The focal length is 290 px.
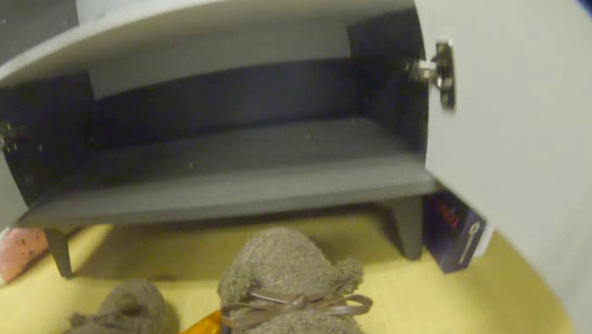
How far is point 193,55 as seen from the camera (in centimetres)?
42.8

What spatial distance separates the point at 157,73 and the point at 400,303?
1.726 feet

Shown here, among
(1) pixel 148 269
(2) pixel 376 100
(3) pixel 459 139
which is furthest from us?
(2) pixel 376 100

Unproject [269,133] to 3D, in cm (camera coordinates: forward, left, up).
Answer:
(42.2, 3.8, 5.7)

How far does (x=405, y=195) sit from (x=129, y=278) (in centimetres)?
33.6

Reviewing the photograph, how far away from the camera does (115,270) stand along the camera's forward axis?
29.4 centimetres

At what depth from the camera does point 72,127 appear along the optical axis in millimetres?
349

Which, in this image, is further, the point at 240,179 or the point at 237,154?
the point at 237,154

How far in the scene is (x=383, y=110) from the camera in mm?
390

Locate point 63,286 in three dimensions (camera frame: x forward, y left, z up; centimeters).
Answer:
(25.2, 31.0, -18.3)

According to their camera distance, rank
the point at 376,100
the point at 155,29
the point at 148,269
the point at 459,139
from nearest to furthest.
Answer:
the point at 459,139
the point at 155,29
the point at 148,269
the point at 376,100

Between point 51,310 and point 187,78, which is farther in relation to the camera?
point 187,78

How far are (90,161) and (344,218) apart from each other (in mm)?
421

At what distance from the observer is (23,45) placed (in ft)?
0.822

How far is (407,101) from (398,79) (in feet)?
0.117

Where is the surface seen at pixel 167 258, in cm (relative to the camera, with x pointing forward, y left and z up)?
(32.2, 16.5, -13.6)

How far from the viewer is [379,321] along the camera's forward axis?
0.230 meters

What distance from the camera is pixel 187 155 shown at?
1.158ft

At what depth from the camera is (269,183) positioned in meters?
0.258

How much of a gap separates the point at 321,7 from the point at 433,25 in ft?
0.391

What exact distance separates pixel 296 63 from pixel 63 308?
0.552 m

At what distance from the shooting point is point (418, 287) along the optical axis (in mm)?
265
